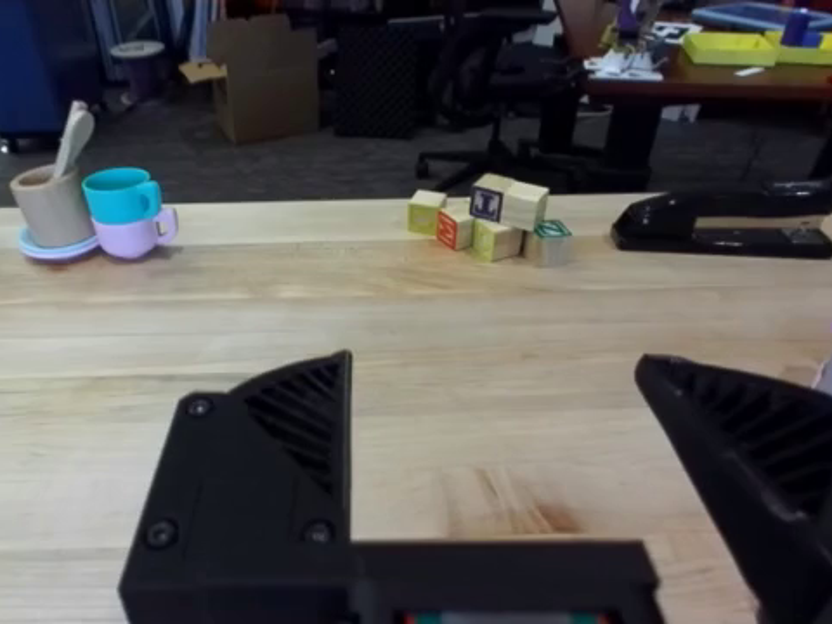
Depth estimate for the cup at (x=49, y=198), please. 537 millimeters
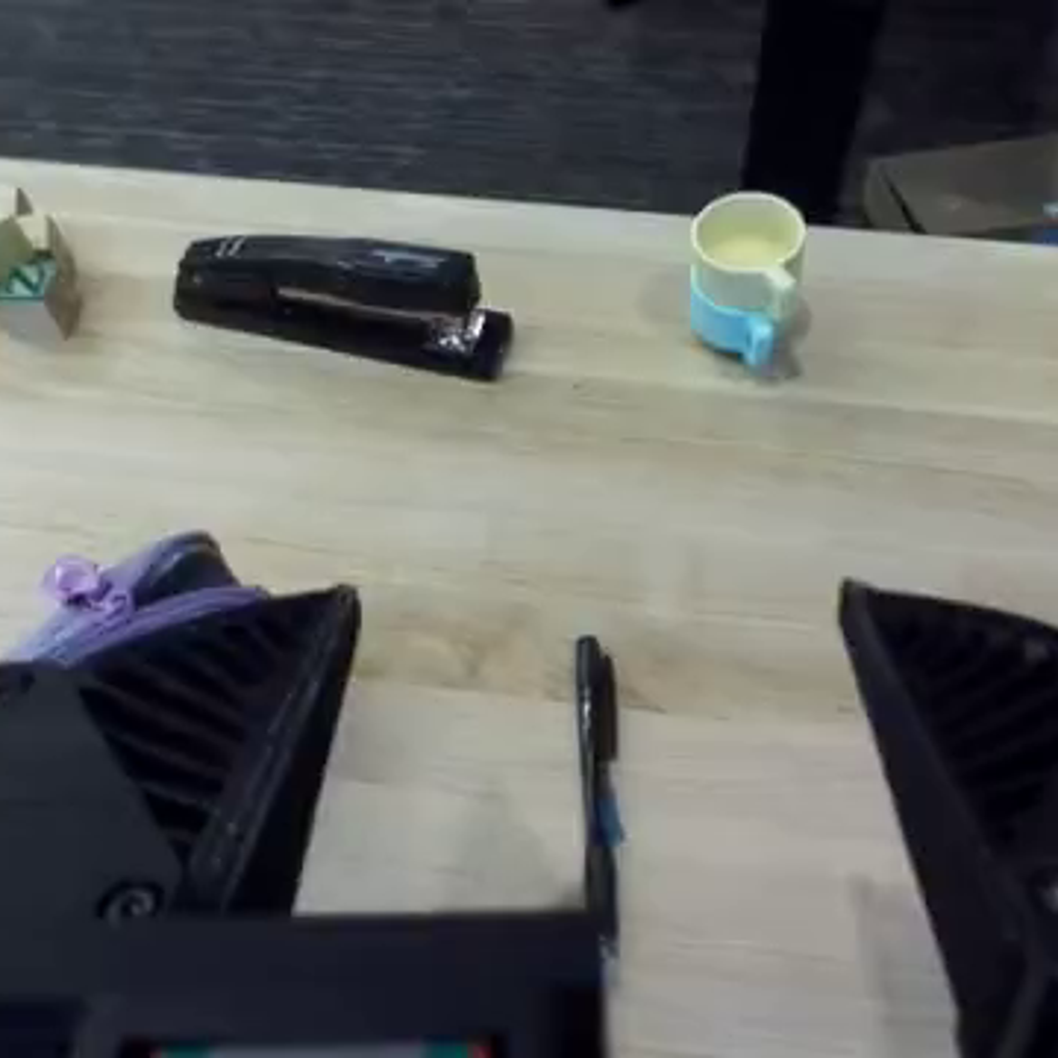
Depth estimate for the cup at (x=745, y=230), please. 540 millimeters
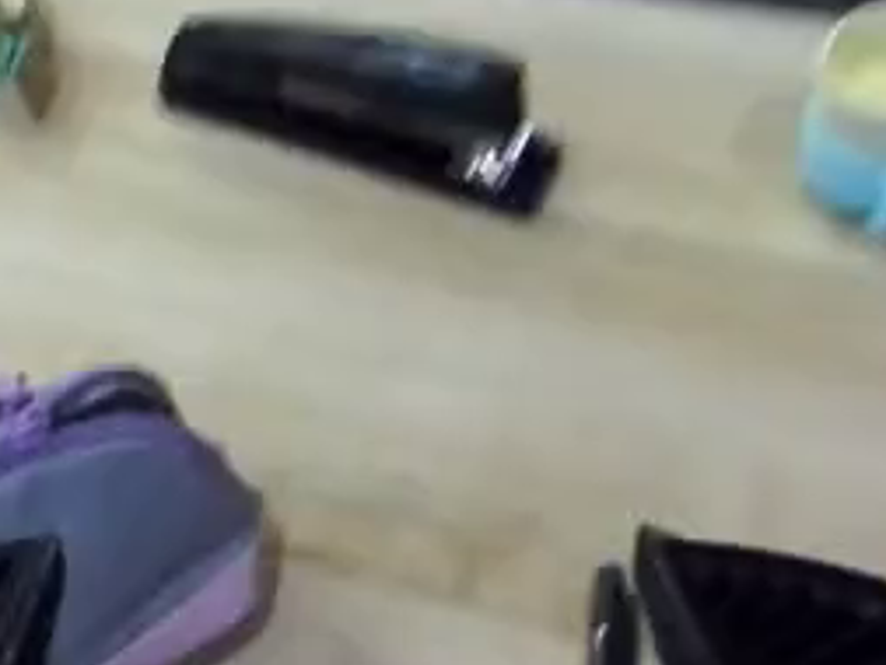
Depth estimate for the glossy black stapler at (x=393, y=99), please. 515 millimeters
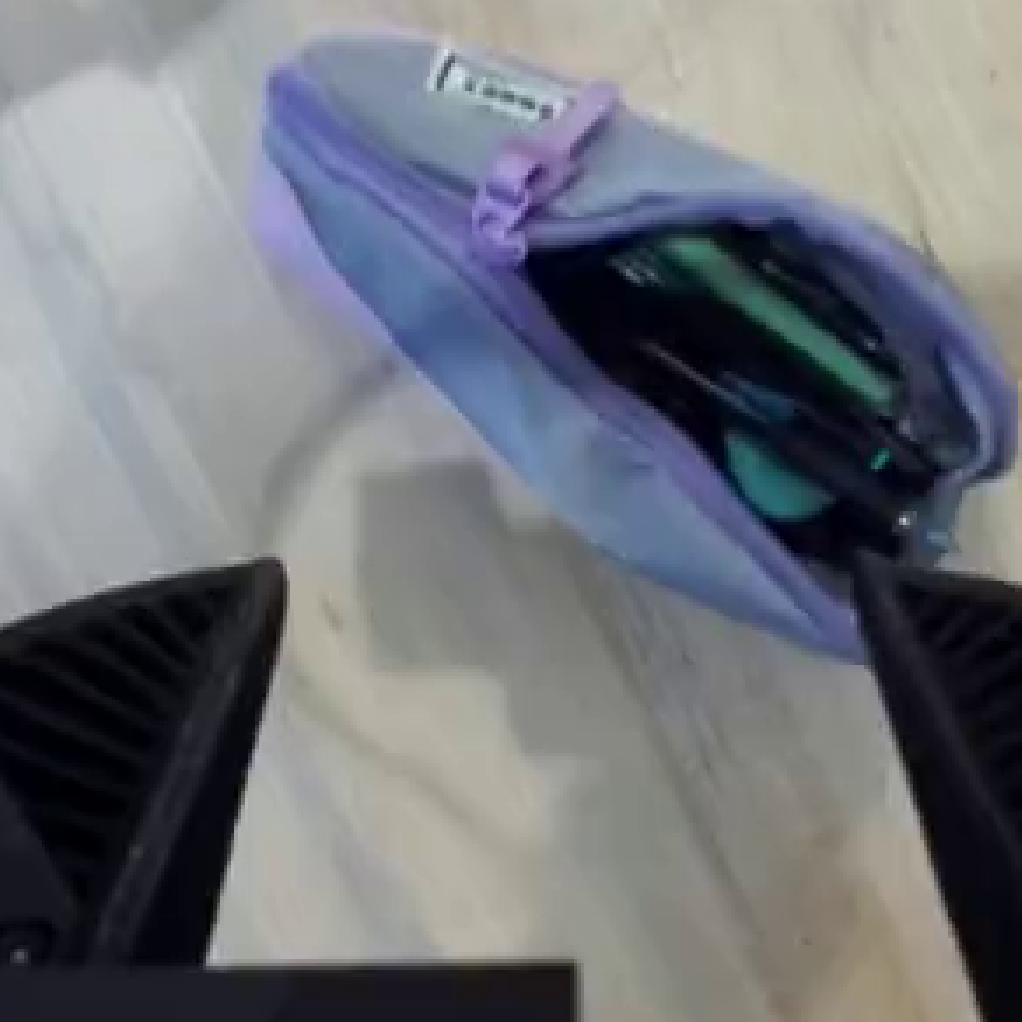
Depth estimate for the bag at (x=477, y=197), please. 284 millimeters
